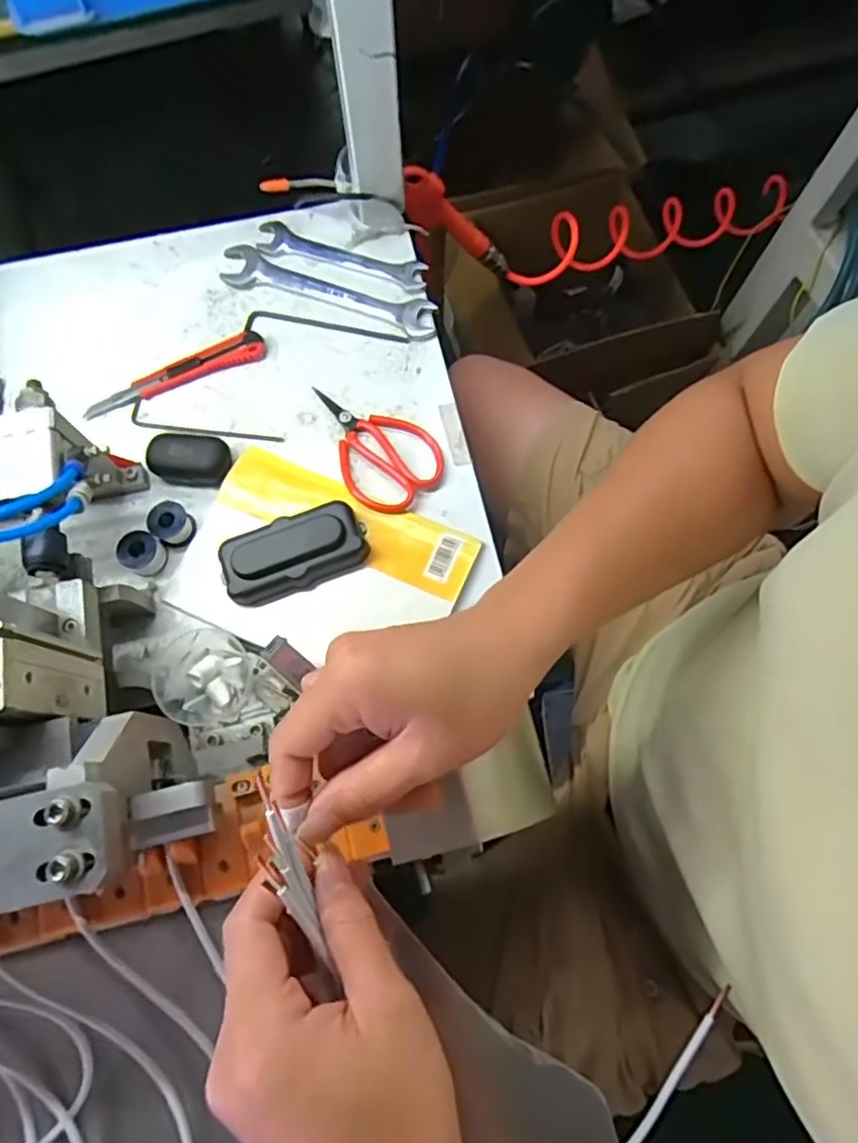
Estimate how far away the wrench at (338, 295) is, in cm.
56.7
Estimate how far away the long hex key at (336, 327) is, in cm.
56.0
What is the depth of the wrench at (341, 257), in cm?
57.7
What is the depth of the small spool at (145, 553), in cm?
49.3
